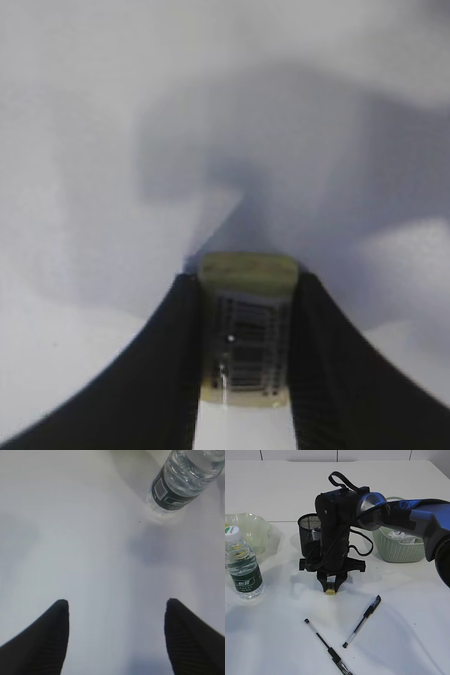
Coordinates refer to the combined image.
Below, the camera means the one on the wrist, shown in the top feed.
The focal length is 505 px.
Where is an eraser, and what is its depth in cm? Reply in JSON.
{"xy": [246, 337], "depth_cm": 10.8}
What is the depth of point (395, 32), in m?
0.095
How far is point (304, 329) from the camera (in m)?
0.092
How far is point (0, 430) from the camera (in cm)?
14.0
